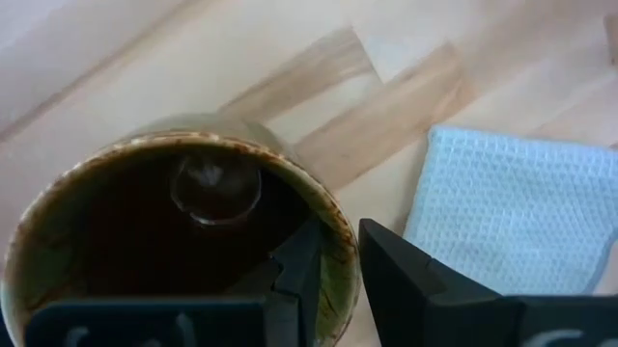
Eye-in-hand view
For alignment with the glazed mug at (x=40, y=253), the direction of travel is left.
